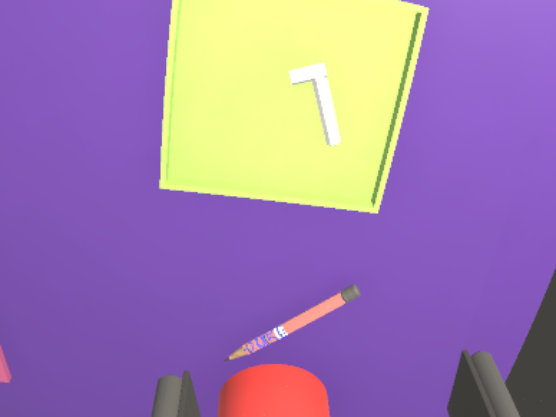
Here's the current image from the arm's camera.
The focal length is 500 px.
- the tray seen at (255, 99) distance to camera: 27 cm
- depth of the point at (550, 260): 34 cm
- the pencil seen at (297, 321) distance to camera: 34 cm
